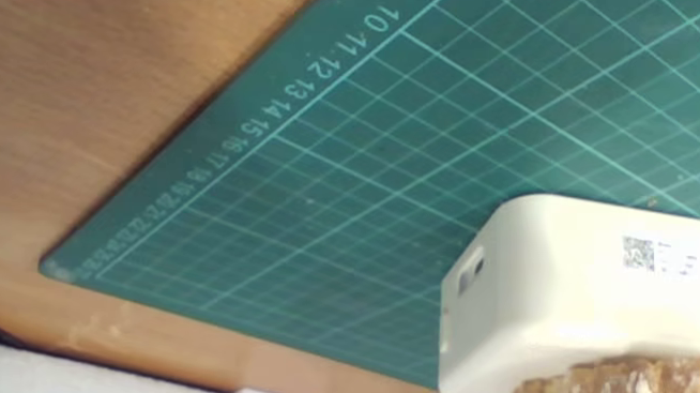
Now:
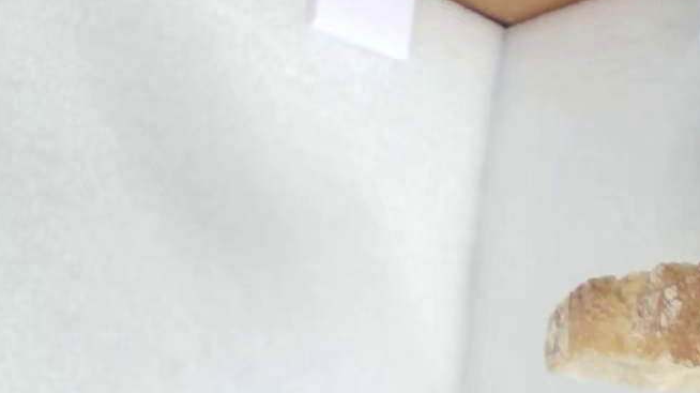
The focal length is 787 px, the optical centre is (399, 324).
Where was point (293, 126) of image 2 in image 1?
out of view
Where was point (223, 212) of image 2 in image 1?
out of view
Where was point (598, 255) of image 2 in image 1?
out of view
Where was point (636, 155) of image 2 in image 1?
out of view
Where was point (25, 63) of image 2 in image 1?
out of view
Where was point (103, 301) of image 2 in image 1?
out of view
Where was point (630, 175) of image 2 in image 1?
out of view
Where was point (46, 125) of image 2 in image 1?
out of view
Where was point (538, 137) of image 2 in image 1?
out of view
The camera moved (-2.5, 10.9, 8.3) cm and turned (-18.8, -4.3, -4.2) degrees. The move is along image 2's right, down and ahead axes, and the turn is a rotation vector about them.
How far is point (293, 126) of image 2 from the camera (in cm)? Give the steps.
In image 1: out of view, so can't triangulate
Depth ≈ 55.7 cm
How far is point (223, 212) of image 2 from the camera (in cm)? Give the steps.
In image 1: out of view, so can't triangulate
Depth ≈ 53.2 cm
